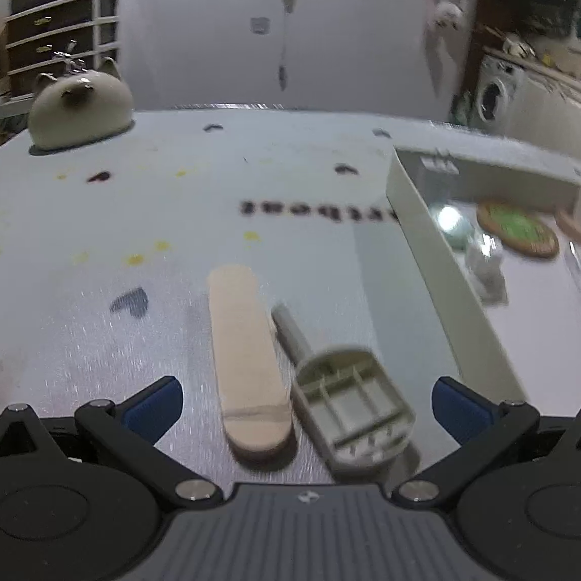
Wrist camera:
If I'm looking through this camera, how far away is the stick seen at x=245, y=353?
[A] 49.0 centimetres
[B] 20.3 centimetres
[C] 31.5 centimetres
[B]
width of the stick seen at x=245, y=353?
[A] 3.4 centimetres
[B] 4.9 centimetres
[A]
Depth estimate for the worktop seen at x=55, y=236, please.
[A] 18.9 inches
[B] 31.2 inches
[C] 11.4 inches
[C]
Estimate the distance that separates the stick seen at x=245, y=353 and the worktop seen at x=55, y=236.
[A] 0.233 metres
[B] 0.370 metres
[A]
